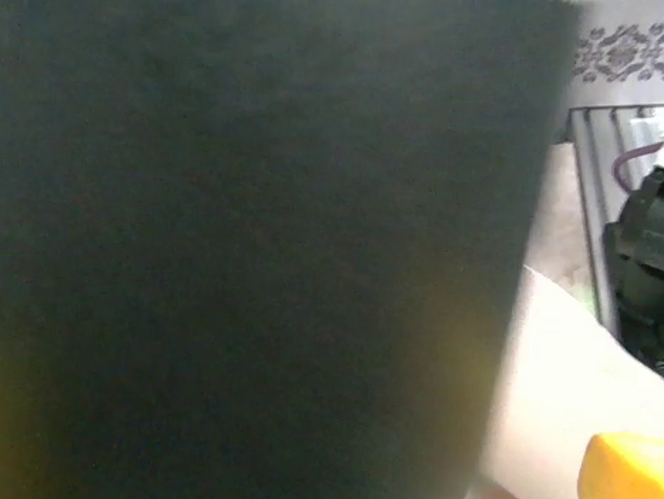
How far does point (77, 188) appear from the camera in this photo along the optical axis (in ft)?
0.164

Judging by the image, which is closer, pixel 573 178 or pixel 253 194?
pixel 253 194

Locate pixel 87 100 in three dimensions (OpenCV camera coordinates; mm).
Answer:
(-21, -13, 47)

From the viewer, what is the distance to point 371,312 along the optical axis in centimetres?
6.0

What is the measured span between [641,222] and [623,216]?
0.015 metres

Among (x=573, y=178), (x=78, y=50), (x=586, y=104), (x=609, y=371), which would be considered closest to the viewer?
(x=78, y=50)

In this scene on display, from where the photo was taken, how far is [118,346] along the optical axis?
2.23 inches

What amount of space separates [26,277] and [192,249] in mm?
16

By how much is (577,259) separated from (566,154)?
0.168m

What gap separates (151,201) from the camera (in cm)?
5.1

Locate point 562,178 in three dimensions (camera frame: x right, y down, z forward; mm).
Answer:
(258, -80, 641)

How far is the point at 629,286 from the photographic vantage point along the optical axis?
47.5 cm

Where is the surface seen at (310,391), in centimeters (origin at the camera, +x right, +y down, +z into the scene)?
(-0.2, 1.6, 6.3)

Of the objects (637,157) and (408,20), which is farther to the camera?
(637,157)

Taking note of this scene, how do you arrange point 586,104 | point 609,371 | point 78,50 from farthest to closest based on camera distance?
point 586,104
point 609,371
point 78,50

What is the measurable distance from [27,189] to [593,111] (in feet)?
2.537

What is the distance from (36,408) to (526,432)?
0.252m

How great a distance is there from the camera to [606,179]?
2.057 feet

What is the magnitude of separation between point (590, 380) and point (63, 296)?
0.683 ft

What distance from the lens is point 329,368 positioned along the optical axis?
0.062 meters

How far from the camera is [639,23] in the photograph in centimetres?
63.2

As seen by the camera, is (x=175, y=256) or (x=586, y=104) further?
(x=586, y=104)

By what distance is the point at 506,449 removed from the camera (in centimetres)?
29.2
